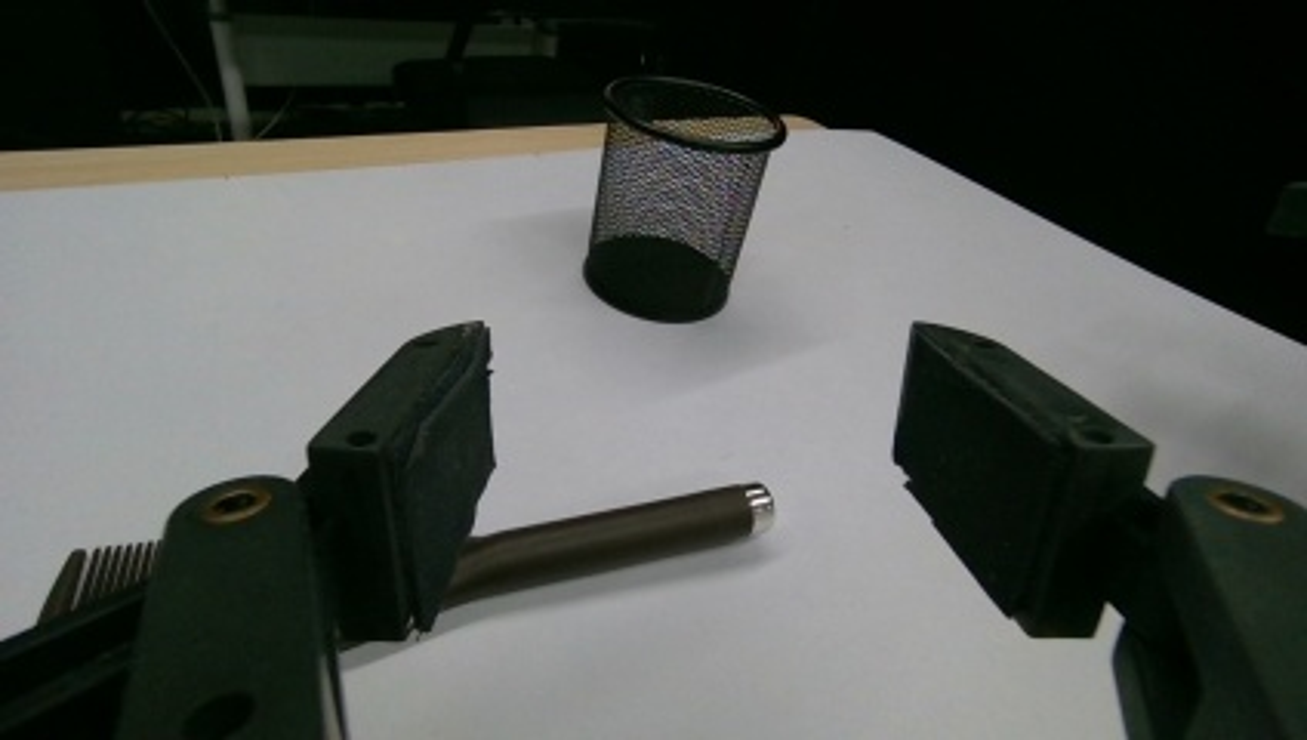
Query: Can you estimate how long the cup is?
Result: ~0.129 m
Query: Set the gripper width for the cup: how wide is it?
Result: ~0.074 m
